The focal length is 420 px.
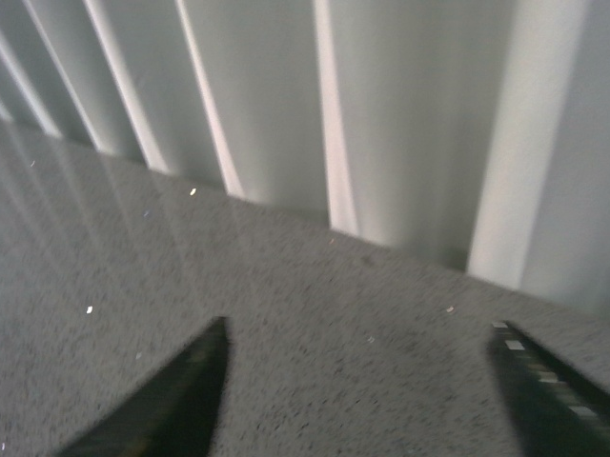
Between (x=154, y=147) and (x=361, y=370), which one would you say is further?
(x=154, y=147)

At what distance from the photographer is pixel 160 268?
438 mm

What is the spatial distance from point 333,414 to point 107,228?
1.248 feet

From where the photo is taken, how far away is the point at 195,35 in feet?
1.37

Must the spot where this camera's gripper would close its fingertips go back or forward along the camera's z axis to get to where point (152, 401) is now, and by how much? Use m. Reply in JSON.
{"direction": "back", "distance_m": 0.032}

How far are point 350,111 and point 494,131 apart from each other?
111mm

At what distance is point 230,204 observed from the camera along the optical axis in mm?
528

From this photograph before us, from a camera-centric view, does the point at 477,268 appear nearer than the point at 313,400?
No

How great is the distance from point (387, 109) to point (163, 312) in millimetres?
267

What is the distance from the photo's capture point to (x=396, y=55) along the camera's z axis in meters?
0.32

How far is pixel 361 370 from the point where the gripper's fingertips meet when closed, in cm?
21.6

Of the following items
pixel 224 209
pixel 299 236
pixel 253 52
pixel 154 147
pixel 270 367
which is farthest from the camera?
pixel 154 147

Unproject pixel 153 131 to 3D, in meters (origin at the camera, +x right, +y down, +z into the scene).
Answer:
(-0.208, -0.133, 0.582)

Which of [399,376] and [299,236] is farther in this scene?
[299,236]

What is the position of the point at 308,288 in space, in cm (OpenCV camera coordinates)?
(0.3, 5.5, 38.1)

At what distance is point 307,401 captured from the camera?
0.28m

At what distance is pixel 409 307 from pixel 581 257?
13.8cm

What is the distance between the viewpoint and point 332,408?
27.7cm

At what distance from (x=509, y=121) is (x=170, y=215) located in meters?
0.40

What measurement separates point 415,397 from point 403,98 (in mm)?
230

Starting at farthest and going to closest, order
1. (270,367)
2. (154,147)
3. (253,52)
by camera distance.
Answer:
1. (154,147)
2. (253,52)
3. (270,367)

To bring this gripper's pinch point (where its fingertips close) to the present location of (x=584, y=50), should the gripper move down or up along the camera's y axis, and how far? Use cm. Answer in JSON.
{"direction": "up", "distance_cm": 12.1}

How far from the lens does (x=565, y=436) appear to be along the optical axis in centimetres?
6.8

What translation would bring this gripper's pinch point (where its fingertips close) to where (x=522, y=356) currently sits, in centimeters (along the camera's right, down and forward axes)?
(3.2, 0.1, -1.9)

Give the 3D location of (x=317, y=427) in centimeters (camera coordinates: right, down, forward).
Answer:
(0.9, 13.0, 26.7)

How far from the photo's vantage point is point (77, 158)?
2.397 feet

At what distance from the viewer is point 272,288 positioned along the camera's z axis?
0.39 meters
